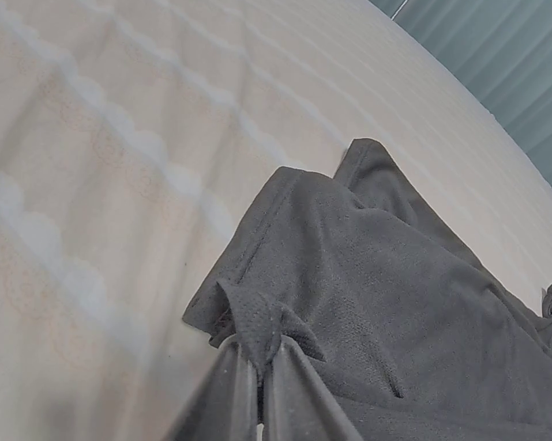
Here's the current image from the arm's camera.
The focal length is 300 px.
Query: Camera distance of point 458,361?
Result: Close to 18.1 cm.
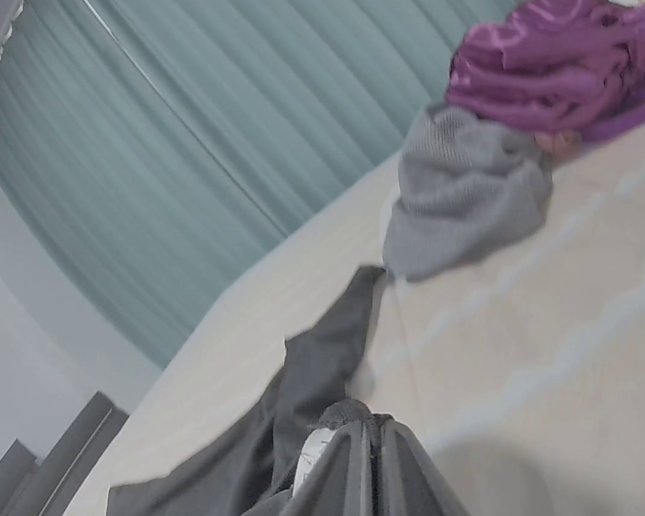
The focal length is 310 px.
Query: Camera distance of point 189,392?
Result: Close to 52.2 cm.
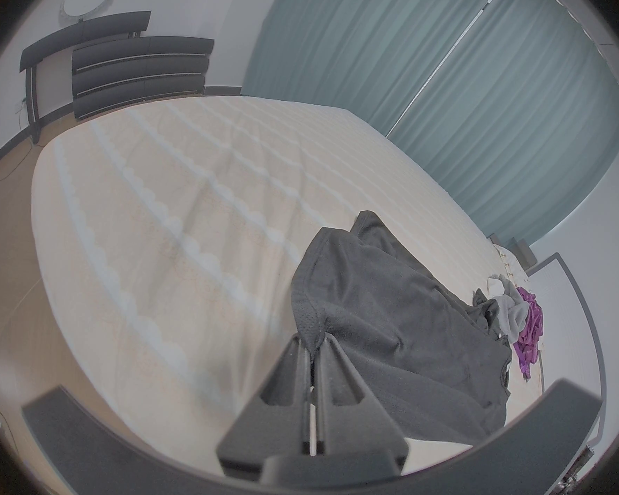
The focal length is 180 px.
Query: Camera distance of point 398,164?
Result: Close to 69.2 cm.
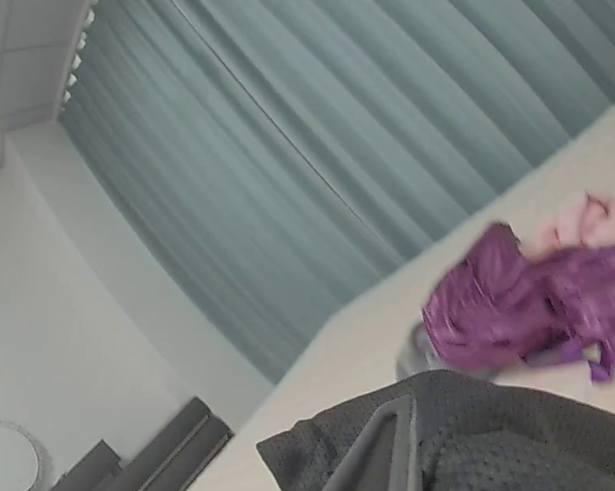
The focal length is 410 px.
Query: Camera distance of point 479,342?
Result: Close to 41.4 cm.
